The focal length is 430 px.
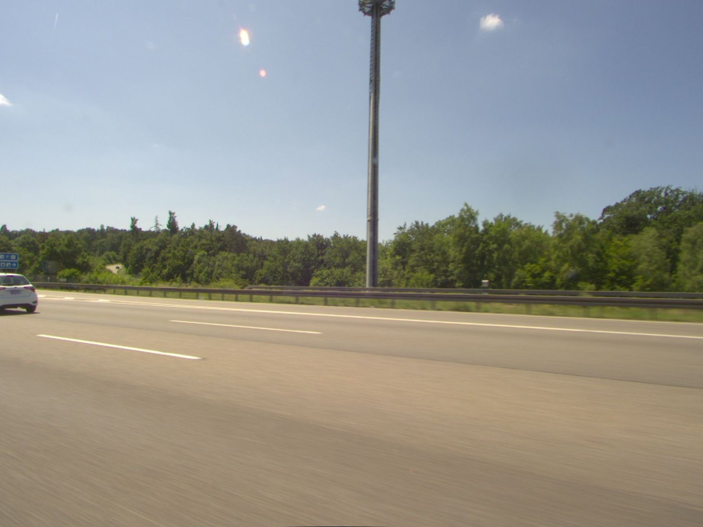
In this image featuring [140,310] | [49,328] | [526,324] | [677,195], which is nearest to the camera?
[49,328]

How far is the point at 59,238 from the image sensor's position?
57.7m

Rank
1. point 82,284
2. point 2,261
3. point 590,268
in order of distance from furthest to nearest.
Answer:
1. point 2,261
2. point 590,268
3. point 82,284

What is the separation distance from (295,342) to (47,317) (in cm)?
1007

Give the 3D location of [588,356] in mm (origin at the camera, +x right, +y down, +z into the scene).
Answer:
(4229, 1604, 7865)

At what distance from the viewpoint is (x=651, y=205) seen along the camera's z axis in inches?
3202

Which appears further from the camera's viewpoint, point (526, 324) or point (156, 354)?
point (526, 324)

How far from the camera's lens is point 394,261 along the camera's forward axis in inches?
2131

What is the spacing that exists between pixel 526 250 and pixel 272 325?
44.1 metres

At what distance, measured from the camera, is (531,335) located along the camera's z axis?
10588mm

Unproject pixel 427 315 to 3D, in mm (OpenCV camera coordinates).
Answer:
(2827, 1861, 16225)

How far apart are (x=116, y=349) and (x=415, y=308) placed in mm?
14058

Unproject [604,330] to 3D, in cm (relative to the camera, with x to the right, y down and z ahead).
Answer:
(661, 170, 1154)

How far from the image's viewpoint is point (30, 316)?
1410 cm

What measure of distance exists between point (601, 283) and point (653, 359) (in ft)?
145

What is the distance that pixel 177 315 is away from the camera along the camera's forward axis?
49.6 feet

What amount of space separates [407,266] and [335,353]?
44705 millimetres

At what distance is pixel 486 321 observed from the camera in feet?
45.5

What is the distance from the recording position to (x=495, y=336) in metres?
10.4

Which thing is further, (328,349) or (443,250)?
(443,250)

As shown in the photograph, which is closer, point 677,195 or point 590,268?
point 590,268

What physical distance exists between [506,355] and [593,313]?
450 inches

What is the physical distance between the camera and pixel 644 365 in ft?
23.3
